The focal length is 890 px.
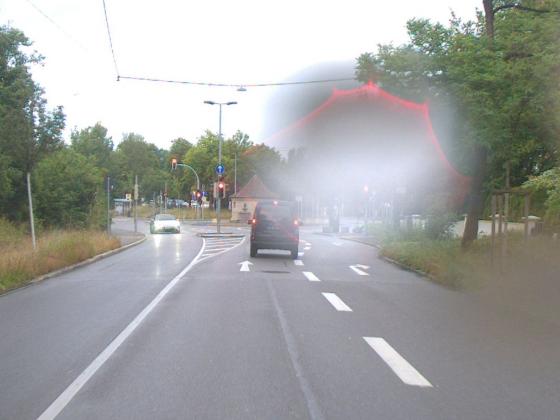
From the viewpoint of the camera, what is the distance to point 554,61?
18702 mm

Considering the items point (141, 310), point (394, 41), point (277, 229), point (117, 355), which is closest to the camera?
point (117, 355)

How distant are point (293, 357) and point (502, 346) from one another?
109 inches

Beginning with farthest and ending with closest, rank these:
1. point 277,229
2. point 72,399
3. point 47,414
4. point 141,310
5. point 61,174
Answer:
point 61,174 → point 277,229 → point 141,310 → point 72,399 → point 47,414

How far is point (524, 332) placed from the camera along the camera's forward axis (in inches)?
470

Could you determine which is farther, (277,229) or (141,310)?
(277,229)

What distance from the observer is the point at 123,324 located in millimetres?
11769

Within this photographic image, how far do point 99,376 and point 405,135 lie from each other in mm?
45498

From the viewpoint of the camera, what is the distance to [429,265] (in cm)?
2267

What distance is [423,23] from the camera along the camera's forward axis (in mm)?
23245

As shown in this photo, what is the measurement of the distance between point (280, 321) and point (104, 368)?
3927mm

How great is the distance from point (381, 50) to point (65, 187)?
30.8 meters

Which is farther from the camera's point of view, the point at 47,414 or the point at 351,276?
the point at 351,276

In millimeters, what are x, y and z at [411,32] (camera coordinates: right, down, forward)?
(3414, -4411, 23278)

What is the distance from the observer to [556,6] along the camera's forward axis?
2376 cm

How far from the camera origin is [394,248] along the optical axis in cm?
2753

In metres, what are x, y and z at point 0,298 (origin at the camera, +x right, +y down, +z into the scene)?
(-4.85, 1.46, 15.46)

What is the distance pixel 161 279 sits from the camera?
1907 centimetres

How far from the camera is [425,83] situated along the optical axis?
22.1 m

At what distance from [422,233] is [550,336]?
1767 centimetres

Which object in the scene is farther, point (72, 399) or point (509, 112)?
point (509, 112)

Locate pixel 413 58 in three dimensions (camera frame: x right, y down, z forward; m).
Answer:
(3.25, -3.50, 21.66)

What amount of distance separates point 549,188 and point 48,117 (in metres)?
17.4
